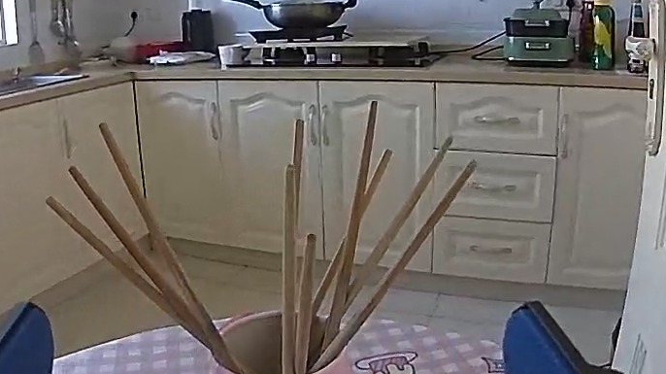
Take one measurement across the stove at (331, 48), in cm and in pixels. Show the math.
Actual size ≈ 66.1 cm
Edge pixels: (253, 49), (430, 47)
Size in the image = √((430 - 253)² + (49 - 47)²) = 177 px
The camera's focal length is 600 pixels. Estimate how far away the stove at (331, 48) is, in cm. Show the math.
Depth = focal length · actual size / size in the image = 600 · 66.1 / 177 = 224.1 cm
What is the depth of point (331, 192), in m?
2.09
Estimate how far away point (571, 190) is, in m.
1.71
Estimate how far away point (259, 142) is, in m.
2.17
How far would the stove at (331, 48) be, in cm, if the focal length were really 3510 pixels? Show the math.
Depth = focal length · actual size / size in the image = 3510 · 66.1 / 177 = 1310.8 cm
